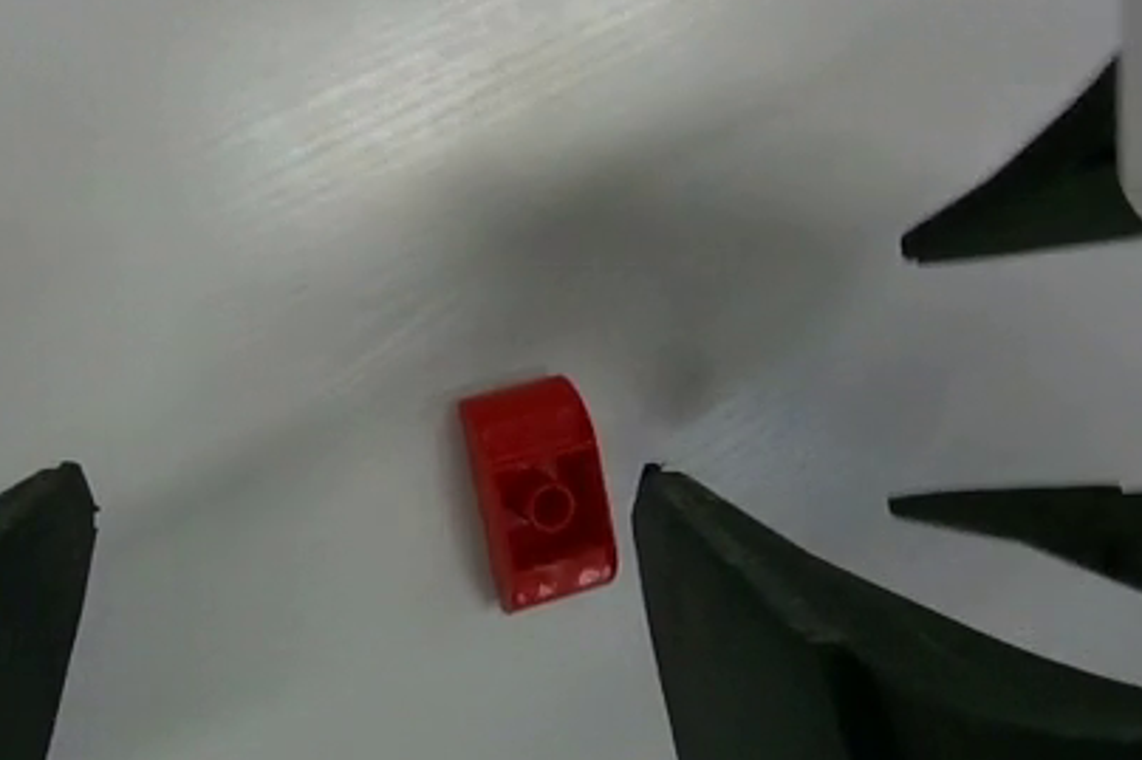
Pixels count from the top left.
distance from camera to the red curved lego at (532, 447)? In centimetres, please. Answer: Looks like 29.4 centimetres.
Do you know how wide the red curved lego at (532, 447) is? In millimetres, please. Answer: Just about 35 millimetres.
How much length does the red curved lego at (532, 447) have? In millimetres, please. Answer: Roughly 59 millimetres at its longest.
